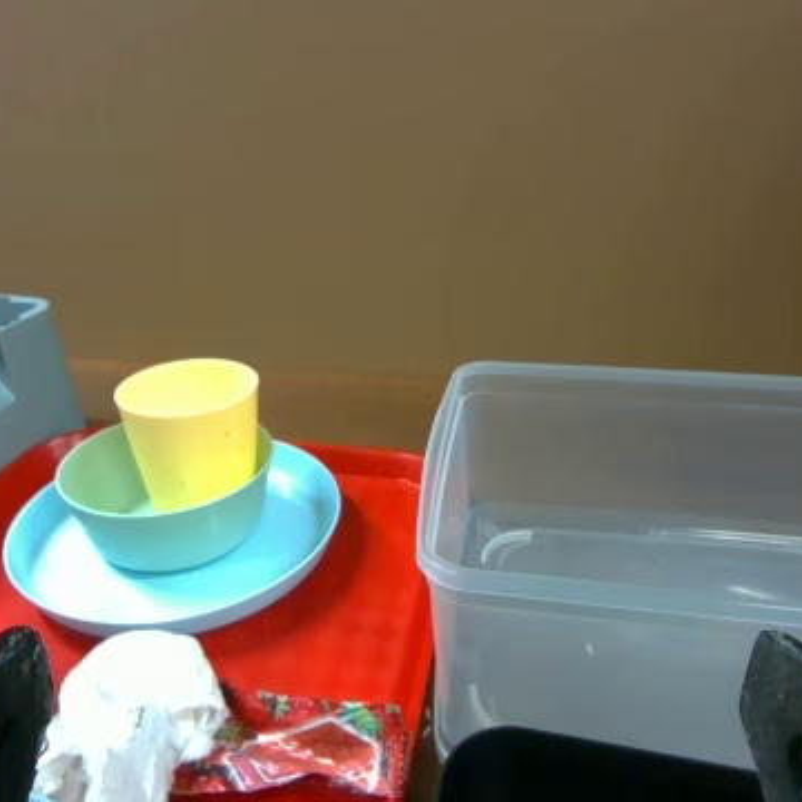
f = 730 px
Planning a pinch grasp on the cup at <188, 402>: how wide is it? The cup at <188, 402>: about 67 mm.
